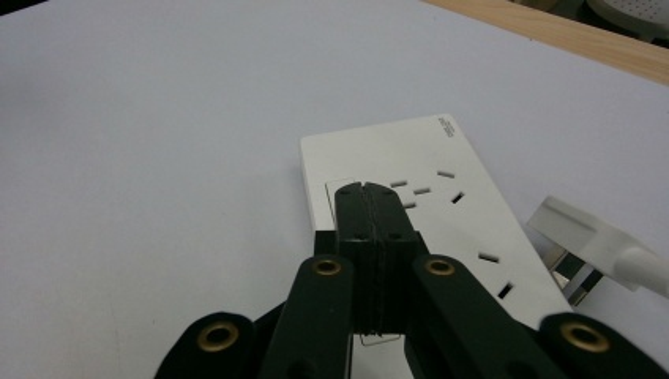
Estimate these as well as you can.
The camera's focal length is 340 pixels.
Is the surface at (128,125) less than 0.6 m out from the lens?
Yes
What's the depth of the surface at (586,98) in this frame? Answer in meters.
0.226 m
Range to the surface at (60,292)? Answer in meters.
0.159 m
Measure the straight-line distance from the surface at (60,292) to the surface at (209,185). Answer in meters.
0.084 m
